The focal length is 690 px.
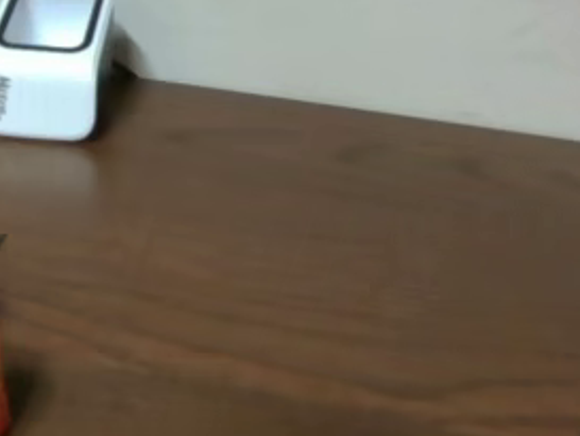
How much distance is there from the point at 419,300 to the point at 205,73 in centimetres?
31.2

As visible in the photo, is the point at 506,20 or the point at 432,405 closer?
the point at 432,405

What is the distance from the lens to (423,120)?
0.60 meters

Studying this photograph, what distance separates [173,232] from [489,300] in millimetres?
188

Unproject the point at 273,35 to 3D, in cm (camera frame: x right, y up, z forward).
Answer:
(-1.5, 15.6, 58.2)

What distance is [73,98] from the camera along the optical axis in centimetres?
47.5

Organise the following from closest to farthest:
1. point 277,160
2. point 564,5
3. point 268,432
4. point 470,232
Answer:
point 268,432, point 470,232, point 277,160, point 564,5

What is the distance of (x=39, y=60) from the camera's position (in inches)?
18.40

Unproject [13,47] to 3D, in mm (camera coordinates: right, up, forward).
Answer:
(-198, 122, 474)

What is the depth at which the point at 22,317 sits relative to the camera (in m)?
0.34

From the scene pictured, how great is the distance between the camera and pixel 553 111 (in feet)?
1.95

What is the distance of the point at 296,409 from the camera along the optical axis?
1.037ft

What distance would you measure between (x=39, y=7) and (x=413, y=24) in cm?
29.7

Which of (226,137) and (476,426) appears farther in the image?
(226,137)

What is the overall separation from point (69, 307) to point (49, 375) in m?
0.05

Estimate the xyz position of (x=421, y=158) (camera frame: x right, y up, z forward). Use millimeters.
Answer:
(100, 47, 544)

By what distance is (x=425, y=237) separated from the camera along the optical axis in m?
0.45

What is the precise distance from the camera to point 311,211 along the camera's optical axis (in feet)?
1.50

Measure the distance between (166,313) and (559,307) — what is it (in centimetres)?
22.1

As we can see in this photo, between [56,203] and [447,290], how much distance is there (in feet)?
0.80

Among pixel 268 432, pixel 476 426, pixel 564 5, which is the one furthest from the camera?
pixel 564 5

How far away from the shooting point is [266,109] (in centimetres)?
58.3

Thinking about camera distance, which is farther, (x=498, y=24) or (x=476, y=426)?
(x=498, y=24)
